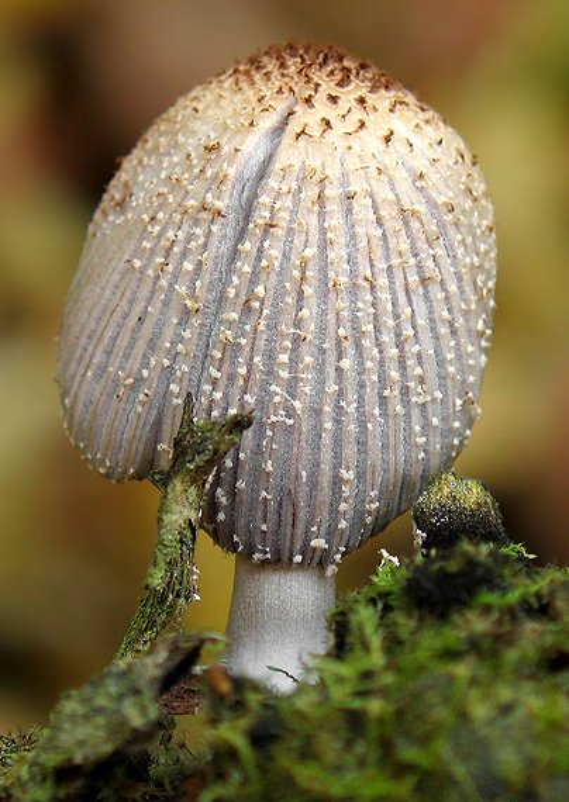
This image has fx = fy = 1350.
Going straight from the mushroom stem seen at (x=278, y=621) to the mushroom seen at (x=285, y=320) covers 18 millimeters.
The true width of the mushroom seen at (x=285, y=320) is 21 millimeters.
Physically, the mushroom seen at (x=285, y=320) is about 32 millimeters in length.
